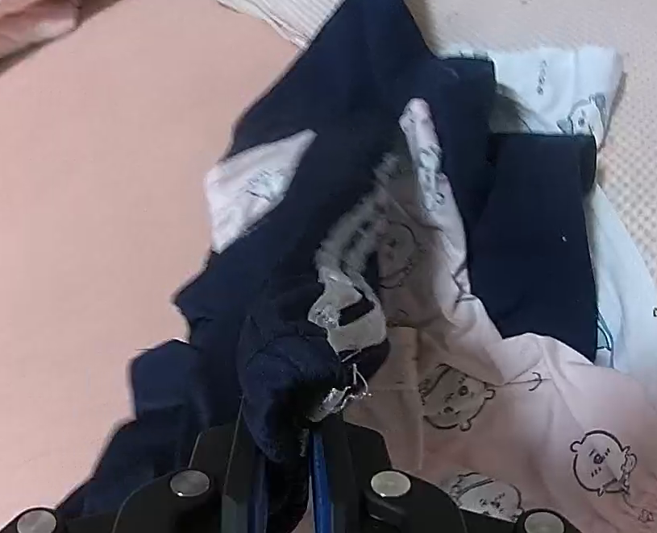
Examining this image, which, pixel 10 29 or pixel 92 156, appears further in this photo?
pixel 10 29

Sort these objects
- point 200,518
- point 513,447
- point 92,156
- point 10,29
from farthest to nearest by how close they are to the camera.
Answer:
1. point 10,29
2. point 92,156
3. point 513,447
4. point 200,518

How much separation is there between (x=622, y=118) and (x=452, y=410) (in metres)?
0.182

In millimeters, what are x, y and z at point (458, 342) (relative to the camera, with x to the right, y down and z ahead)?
(60, 35, 232)

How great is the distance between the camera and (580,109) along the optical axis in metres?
0.240

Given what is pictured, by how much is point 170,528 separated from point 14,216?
0.457m

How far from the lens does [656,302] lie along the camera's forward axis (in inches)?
7.78

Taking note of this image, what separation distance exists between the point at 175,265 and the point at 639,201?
286 mm

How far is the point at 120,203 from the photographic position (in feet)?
1.268

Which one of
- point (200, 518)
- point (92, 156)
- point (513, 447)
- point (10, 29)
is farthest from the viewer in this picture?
point (10, 29)

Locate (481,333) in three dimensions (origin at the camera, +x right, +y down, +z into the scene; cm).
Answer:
(7.0, 3.0, 22.7)

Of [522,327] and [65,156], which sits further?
[65,156]

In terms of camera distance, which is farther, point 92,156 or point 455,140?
point 92,156

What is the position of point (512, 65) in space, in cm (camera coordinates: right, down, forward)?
(10.5, -11.3, 26.4)

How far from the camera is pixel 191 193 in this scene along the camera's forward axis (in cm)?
37.0

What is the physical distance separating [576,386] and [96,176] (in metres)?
0.394

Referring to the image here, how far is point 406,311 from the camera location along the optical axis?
9.81 inches

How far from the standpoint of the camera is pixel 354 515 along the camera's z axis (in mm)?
71

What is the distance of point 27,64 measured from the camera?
0.557 m

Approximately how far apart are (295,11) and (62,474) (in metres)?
0.410

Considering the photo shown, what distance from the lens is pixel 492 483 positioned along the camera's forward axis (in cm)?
20.4

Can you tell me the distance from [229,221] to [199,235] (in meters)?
0.064

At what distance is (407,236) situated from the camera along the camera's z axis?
0.820ft
